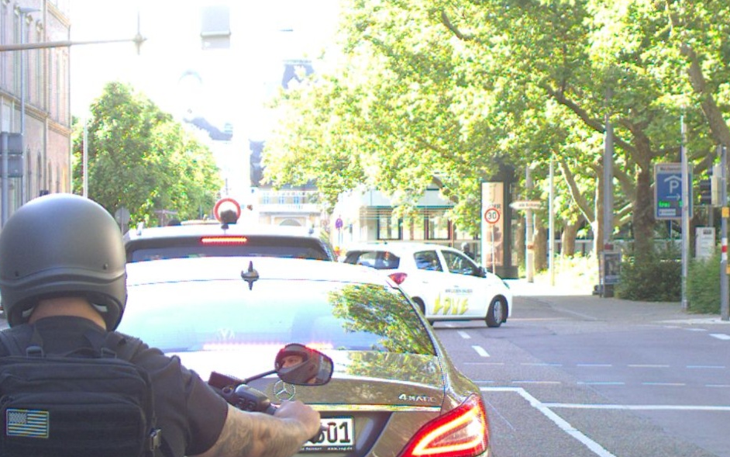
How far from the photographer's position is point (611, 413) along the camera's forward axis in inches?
933

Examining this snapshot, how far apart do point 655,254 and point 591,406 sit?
48022mm

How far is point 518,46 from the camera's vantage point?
70.5 meters

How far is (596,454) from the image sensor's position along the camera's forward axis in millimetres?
19256

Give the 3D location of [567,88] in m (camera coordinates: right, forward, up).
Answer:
(5.59, 73.44, 3.83)

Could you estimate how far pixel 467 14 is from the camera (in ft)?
251

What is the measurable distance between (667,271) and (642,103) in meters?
5.06

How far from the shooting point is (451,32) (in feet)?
254

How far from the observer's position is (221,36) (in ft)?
170

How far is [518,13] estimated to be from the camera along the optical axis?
70.8 metres

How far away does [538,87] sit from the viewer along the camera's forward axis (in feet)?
238

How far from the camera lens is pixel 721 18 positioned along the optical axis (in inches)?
2314

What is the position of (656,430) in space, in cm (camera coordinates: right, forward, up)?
(241, 2196, -165)

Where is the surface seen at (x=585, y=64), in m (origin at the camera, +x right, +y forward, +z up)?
(5.79, 69.91, 4.29)
